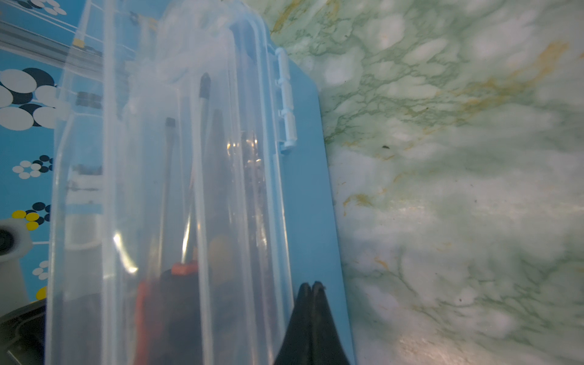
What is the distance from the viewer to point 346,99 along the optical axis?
0.517 feet

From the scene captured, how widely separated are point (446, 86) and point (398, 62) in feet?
0.113

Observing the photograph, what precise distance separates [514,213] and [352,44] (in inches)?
5.70

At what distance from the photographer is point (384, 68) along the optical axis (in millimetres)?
143

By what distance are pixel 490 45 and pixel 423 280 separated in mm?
132

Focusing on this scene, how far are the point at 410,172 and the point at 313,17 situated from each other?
0.151 m

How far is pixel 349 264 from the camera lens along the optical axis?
0.151m

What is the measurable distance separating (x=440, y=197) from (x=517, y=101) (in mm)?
59

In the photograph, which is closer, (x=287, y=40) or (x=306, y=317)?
(x=306, y=317)

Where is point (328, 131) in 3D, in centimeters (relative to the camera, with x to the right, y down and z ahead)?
(1.7, -3.5, 16.6)

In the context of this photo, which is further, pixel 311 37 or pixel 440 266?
pixel 311 37

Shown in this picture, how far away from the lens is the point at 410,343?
5.02 inches

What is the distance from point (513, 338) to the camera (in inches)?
4.05

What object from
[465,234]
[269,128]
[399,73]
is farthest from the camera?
[399,73]

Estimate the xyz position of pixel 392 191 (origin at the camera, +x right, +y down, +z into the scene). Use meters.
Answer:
(0.057, 0.009, 0.137)

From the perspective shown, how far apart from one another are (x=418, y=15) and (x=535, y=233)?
13.6 centimetres

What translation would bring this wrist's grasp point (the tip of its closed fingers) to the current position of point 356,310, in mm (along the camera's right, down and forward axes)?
(36, 39, 53)

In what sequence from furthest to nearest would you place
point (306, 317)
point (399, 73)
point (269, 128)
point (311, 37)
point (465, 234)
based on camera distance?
point (311, 37)
point (399, 73)
point (465, 234)
point (269, 128)
point (306, 317)

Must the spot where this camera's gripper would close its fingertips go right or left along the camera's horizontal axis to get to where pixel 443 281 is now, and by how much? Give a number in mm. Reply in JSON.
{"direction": "right", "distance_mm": 80}

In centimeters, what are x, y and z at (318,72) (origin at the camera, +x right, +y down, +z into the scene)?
(0.9, -8.4, 17.4)

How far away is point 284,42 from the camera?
7.74 inches

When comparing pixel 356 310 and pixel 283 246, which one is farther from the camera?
pixel 356 310

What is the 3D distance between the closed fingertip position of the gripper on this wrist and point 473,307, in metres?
0.095

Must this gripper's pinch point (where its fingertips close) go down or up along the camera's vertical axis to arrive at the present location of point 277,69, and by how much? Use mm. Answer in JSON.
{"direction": "up", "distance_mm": 99}

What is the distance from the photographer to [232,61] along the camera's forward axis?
9.5 cm

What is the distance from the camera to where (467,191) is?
0.379 feet

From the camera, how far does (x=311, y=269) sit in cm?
11.1
